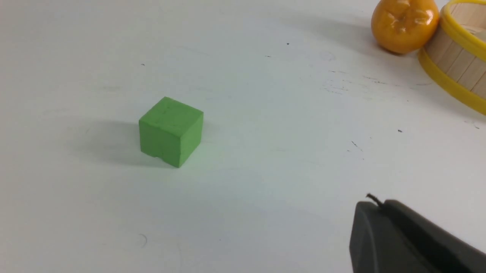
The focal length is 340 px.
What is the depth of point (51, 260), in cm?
20.1
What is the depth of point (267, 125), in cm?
32.2
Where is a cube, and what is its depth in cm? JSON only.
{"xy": [171, 122], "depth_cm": 25.0}
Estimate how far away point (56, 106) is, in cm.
29.2
